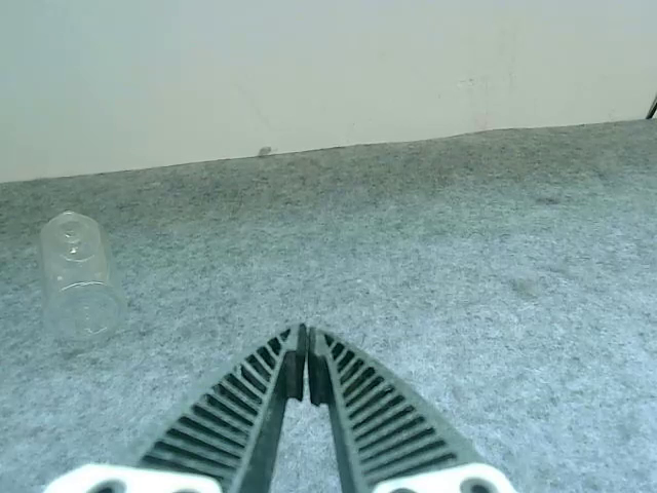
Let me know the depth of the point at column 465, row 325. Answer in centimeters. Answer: Approximately 26.3cm
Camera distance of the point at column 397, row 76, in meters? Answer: Approximately 0.409m
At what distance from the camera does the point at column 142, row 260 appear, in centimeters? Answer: Approximately 32.1cm
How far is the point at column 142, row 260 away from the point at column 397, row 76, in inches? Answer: Approximately 10.3in
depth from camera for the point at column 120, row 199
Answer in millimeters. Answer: Approximately 385mm
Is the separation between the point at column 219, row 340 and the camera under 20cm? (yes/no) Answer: No
